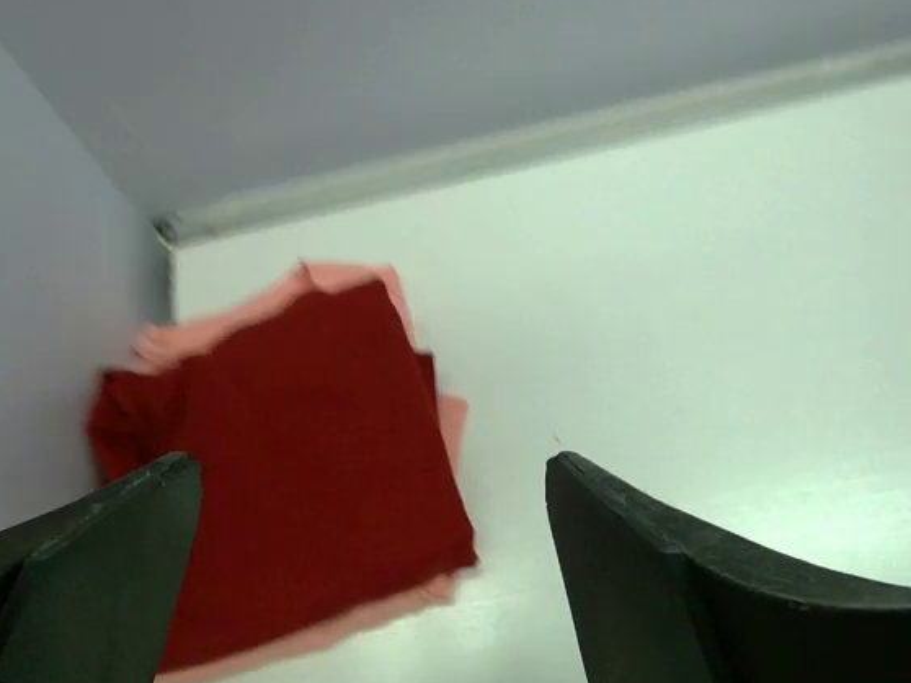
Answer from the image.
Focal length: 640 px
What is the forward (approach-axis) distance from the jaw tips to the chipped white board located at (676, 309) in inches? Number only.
11.2
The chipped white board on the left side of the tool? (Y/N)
N
